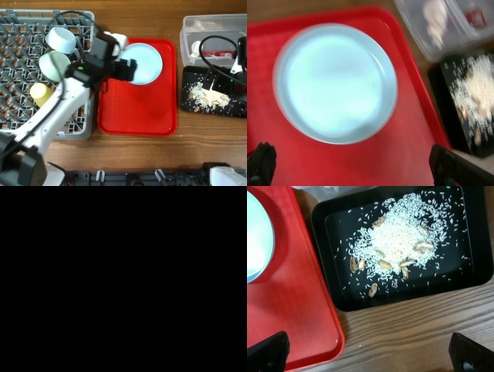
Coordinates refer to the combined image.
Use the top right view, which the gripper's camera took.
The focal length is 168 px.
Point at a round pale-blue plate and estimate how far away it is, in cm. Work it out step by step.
Location: (337, 82)
Opposite edges: (273, 84), (396, 84)
Size in pixels = 396 - 273 = 123 px
Physical size ~ 19.6 cm
Distance from the camera = focal length * physical size / size in pixels = 168 * 19.6 / 123 = 26.8 cm
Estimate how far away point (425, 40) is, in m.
0.331
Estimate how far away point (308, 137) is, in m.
0.244
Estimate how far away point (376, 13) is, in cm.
31.4
